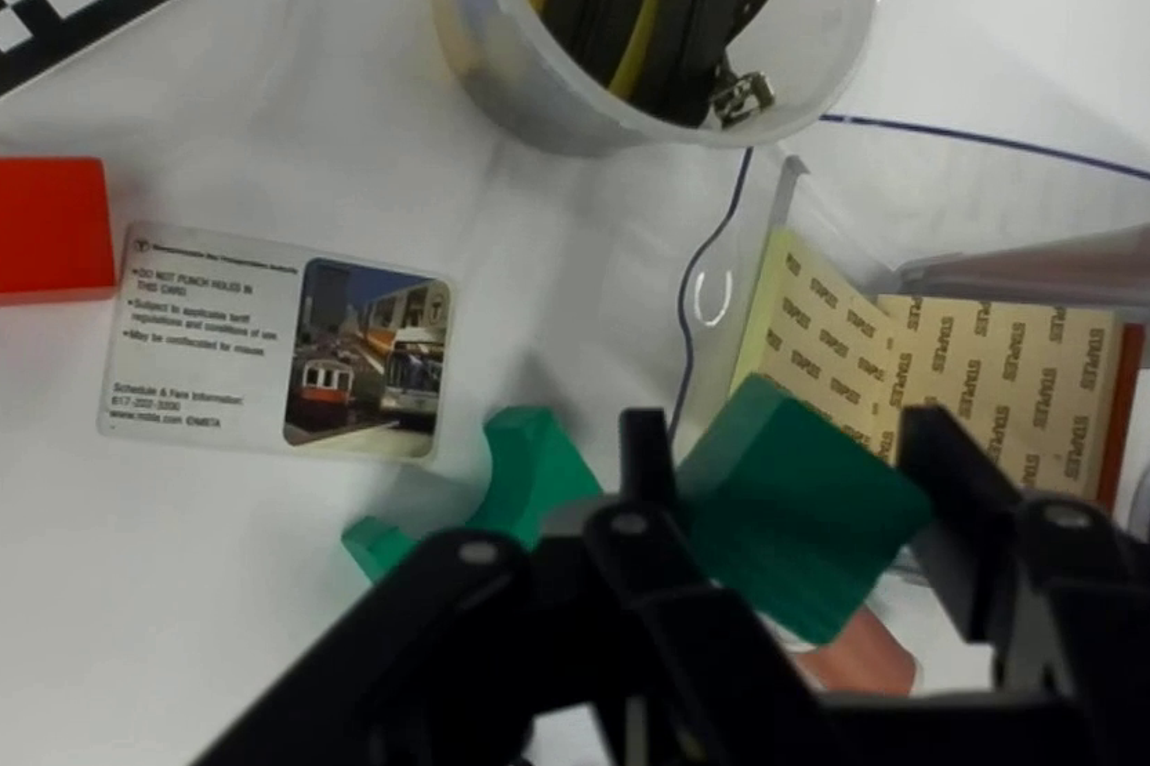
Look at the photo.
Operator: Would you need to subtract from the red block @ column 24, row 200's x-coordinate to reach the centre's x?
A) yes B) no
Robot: B) no
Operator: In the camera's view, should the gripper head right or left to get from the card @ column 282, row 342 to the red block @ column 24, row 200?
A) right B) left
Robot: B) left
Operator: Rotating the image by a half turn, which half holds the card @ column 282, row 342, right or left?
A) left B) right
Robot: B) right
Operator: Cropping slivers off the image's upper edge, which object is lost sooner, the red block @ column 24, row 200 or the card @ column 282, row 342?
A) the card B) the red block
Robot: B) the red block
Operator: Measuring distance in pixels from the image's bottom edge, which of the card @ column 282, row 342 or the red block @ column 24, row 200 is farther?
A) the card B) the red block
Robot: B) the red block
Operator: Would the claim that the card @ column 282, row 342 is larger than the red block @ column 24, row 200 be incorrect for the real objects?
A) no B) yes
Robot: A) no
